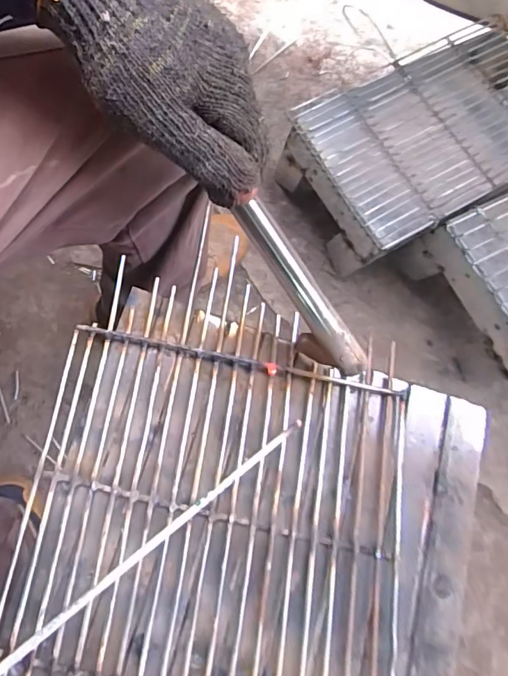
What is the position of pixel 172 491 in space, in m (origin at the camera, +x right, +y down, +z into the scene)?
(-0.056, 0.091, 0.319)

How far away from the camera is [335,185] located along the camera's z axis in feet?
1.984

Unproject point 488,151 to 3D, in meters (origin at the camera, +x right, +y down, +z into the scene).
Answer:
(0.316, -0.266, 0.656)

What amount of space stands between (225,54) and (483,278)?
512mm

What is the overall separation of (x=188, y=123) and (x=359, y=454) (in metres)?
0.240

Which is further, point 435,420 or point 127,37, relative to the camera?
point 435,420

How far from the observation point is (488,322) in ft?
2.192

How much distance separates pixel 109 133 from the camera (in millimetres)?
263

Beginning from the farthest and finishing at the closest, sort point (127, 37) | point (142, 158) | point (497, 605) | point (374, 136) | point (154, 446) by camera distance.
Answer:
point (497, 605) > point (374, 136) > point (154, 446) > point (142, 158) > point (127, 37)

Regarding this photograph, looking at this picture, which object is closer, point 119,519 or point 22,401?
point 119,519

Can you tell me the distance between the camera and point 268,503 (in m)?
0.332

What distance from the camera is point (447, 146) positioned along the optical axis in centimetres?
64.4

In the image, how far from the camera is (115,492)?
0.313 meters

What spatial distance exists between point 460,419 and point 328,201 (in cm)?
40.0

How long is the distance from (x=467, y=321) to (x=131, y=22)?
2.374ft

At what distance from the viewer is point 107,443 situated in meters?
0.321

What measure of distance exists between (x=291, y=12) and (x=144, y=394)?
0.846 m

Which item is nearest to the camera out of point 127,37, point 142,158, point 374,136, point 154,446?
point 127,37

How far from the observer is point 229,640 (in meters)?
0.323

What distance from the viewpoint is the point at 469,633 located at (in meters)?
0.750

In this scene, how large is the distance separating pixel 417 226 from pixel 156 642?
0.521m

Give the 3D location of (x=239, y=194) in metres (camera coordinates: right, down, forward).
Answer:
(-0.008, -0.079, 0.239)
